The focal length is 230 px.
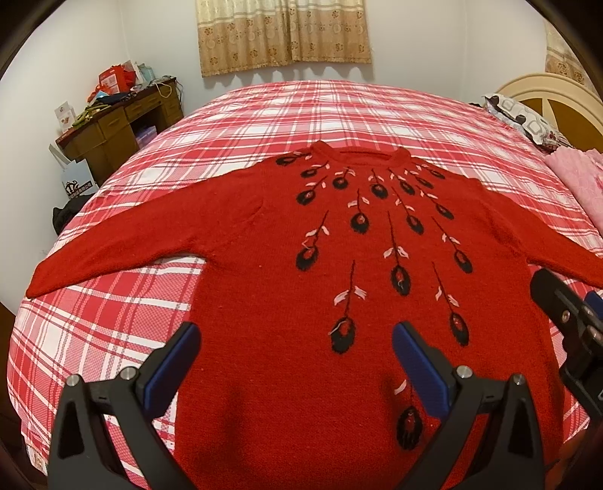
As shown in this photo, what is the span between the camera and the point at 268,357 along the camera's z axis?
0.496 feet

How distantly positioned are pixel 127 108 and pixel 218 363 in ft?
6.226

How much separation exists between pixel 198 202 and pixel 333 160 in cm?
20.2

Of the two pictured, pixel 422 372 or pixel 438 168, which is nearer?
pixel 422 372

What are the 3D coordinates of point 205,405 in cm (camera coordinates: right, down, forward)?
(-6.3, 10.5, 13.0)

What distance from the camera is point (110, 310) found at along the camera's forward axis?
0.180 metres

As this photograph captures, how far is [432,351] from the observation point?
0.254ft

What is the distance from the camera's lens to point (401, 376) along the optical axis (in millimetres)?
132

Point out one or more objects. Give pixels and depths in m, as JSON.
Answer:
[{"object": "red knit sweater", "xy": [264, 287], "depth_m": 0.190}, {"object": "cluttered wooden desk", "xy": [121, 124], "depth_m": 1.072}]

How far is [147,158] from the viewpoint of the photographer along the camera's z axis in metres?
0.411

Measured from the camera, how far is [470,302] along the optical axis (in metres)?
0.158

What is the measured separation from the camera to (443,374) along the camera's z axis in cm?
6.3

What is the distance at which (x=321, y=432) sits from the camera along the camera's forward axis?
0.116 metres

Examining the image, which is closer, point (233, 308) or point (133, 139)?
point (233, 308)

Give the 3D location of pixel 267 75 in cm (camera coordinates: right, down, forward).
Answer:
(-24.7, -161.5, 158.2)

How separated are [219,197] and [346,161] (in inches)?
7.43

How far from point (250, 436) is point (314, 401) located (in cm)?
5.0
